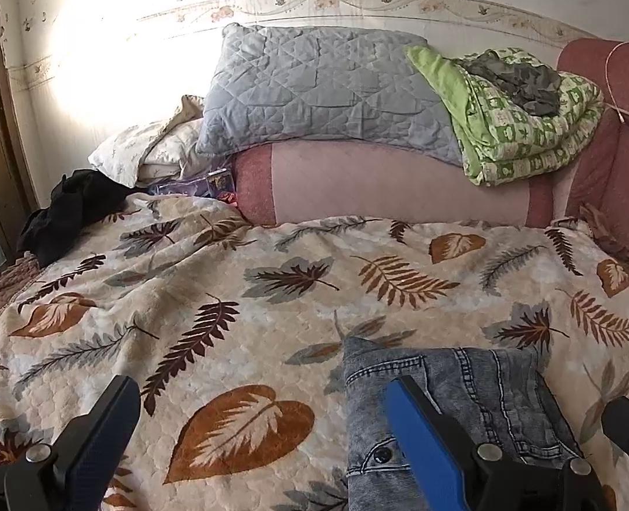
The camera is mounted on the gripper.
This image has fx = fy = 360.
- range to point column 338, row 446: 11.7 in.
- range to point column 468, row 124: 25.8 in.
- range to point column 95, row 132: 39.4 in.
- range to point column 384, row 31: 31.6 in.
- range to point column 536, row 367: 13.2 in.
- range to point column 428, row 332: 18.2 in.
